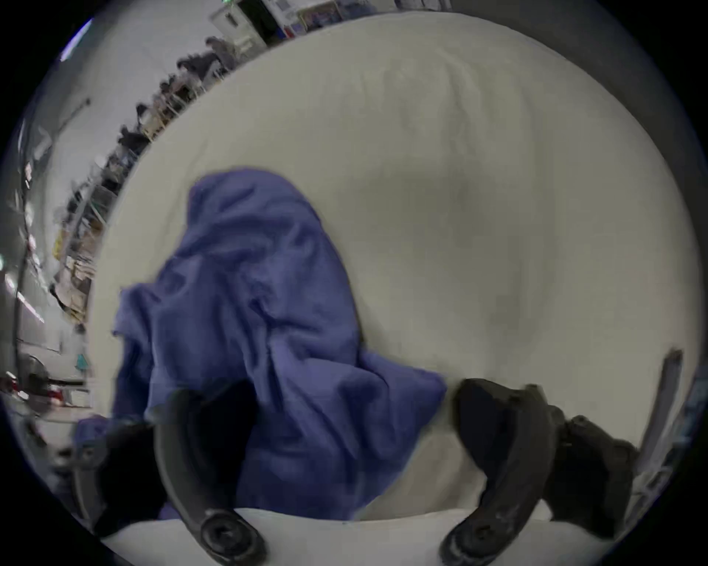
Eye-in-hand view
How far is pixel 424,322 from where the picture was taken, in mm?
about 119 millimeters
